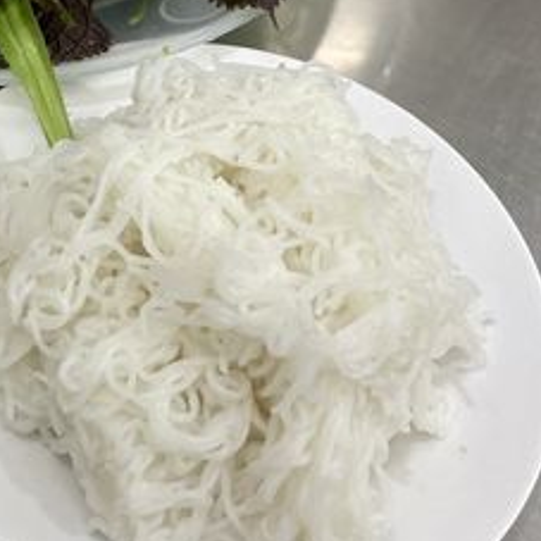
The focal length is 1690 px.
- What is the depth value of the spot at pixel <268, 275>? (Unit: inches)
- 17.3 inches
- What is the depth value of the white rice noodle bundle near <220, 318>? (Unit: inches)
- 17.4 inches
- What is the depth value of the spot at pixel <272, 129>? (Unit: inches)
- 18.5 inches
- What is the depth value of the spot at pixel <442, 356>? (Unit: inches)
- 18.4 inches
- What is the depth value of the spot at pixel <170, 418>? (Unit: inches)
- 17.4 inches
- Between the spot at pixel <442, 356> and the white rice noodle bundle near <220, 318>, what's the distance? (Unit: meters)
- 0.069 meters
